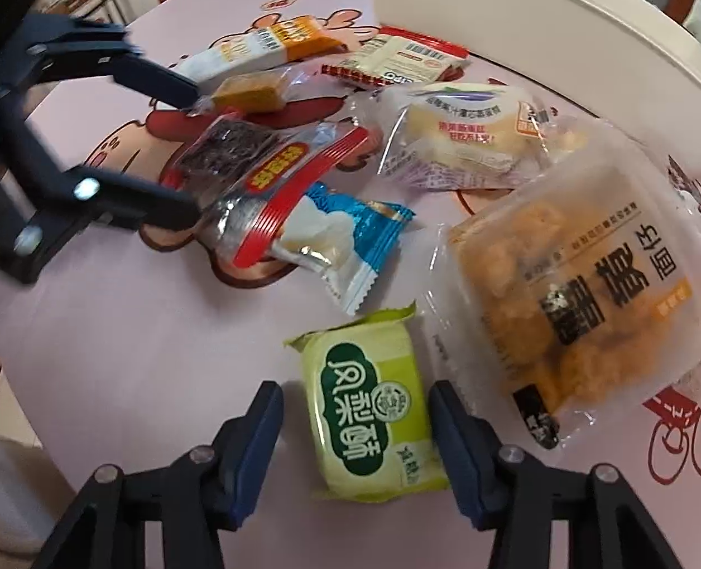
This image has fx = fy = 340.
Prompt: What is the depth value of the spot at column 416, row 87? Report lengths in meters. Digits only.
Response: 0.142

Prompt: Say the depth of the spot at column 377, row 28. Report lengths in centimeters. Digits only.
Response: 22.7

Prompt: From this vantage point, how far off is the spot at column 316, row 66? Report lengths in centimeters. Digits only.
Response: 20.5

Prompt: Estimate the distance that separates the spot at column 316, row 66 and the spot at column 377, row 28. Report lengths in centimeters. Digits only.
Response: 8.0

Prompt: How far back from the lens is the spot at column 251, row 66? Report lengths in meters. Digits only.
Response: 0.194

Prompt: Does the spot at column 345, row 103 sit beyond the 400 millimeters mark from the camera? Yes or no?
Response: No.

